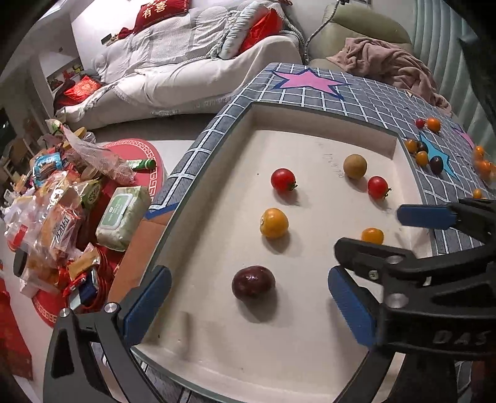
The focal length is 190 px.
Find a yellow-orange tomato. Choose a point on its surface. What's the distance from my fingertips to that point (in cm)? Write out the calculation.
Where the fingertips would meet: at (249, 261), depth ≈ 13.1 cm
Yellow-orange tomato: at (274, 222), depth ≈ 13.7 cm
Forward = object depth − fingertip depth = 13.7 − 13.1 = 0.6 cm
Right of the fingertips ≈ 1.8 cm
Down from the fingertips ≈ -2.7 cm
Distance = √(forward² + right² + down²) = √(0.6² + 1.8² + (-2.7)²) = 3.3 cm
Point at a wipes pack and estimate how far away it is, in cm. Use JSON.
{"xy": [121, 210], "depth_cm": 35.2}
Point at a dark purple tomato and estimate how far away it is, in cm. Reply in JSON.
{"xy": [254, 282], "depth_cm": 11.0}
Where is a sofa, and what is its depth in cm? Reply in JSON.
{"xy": [186, 61], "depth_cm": 98.3}
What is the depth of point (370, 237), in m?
0.127
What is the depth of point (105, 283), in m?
0.292
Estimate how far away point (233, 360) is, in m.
0.101
